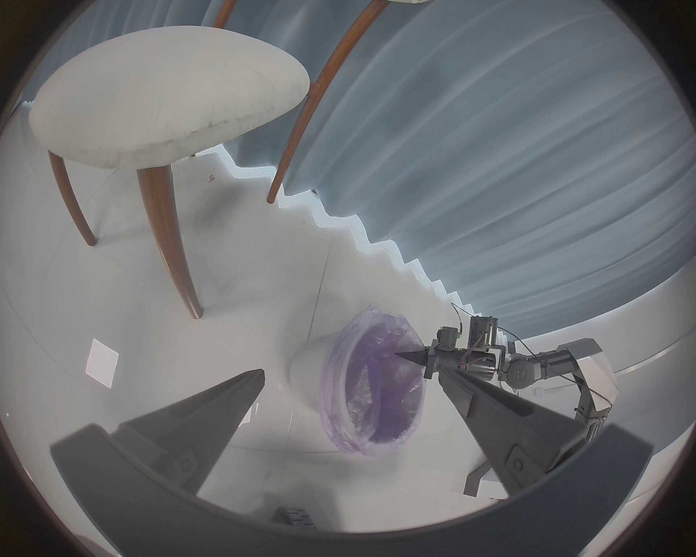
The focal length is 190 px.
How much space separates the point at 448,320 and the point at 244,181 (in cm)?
121.0

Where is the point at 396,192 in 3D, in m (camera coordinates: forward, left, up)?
(0.634, -0.179, 0.314)

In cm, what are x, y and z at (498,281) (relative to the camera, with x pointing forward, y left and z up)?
(84.5, -81.6, -1.2)

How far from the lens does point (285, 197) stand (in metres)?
0.630

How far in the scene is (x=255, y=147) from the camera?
0.487 meters

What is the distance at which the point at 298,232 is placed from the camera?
2.012ft

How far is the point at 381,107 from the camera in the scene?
1.267 ft

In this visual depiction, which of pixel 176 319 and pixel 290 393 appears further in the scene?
pixel 290 393

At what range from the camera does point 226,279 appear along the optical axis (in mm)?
434

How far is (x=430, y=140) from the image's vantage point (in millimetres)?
432

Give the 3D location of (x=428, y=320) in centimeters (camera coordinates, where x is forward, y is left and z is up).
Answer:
(90.0, -41.3, -20.8)

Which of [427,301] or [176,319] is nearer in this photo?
[176,319]

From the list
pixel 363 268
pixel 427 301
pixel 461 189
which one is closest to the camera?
pixel 461 189

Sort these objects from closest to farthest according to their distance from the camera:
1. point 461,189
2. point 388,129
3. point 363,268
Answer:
1. point 388,129
2. point 461,189
3. point 363,268

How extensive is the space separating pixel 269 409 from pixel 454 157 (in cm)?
87.9

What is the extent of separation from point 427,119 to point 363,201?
345 mm

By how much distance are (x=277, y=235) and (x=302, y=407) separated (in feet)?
1.661

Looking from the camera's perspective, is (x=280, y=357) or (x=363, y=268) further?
(x=363, y=268)

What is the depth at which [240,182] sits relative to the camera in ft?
1.768

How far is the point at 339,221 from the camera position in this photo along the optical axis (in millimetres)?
748

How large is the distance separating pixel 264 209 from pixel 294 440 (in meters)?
0.682

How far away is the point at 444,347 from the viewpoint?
0.319 metres

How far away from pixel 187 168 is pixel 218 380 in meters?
0.641
